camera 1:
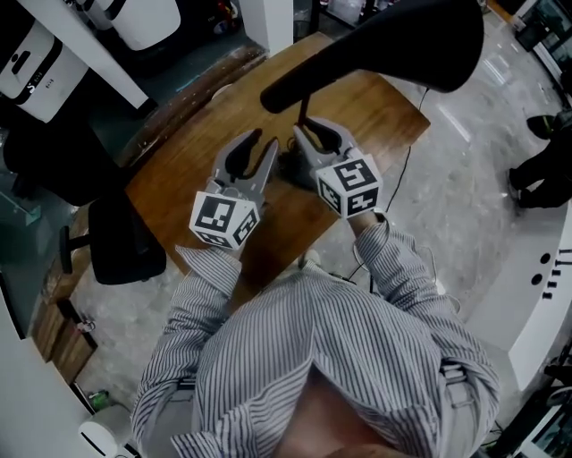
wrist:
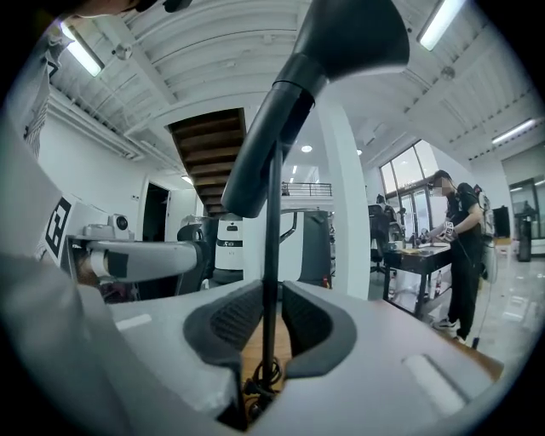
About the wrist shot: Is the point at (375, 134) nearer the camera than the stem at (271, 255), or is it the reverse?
The stem at (271, 255)
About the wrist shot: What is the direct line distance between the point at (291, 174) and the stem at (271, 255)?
6.72 m
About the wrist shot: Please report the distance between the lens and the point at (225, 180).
2.44 m
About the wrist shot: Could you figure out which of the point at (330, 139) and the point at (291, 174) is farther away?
The point at (291, 174)
